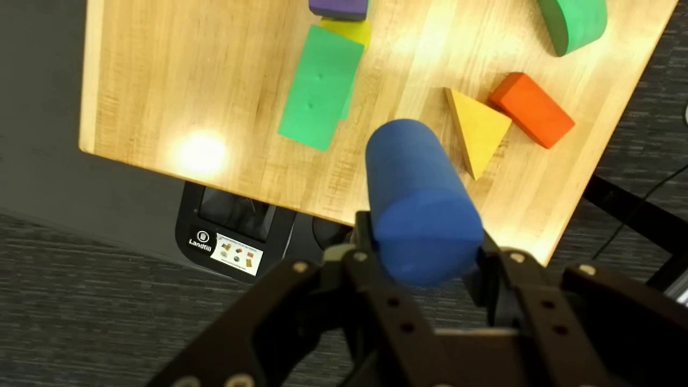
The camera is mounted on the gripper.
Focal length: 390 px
Comparing how far the blue cylinder seen at (419, 201) and point (302, 181) are from the camera, the farther is point (302, 181).
The estimated depth of point (106, 223) from the camera is 164 centimetres.
Along the camera's viewing axis, point (648, 244) is 150 centimetres out.
Between point (77, 356) and point (319, 119), the one that lies farther from the camera is point (77, 356).
A straight line from the blue cylinder seen at (419, 201) to point (648, 244) would be 178 centimetres long.
